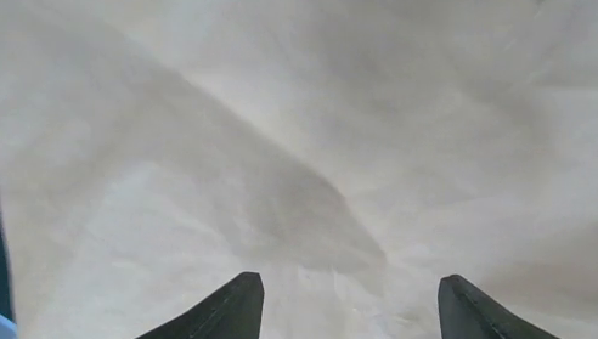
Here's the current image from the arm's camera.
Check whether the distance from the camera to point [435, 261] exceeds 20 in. No.
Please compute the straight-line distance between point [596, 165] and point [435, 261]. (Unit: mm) 69
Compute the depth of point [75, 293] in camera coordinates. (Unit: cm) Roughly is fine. 25
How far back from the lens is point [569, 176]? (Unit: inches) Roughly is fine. 7
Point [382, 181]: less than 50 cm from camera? Yes.
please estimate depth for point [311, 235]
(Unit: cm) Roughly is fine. 22
